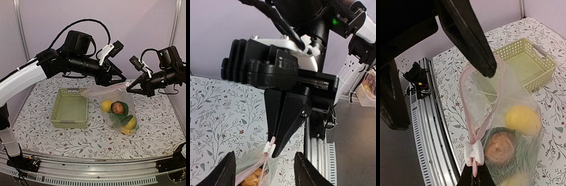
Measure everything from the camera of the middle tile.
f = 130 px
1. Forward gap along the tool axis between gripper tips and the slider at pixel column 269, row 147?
2.8 centimeters.
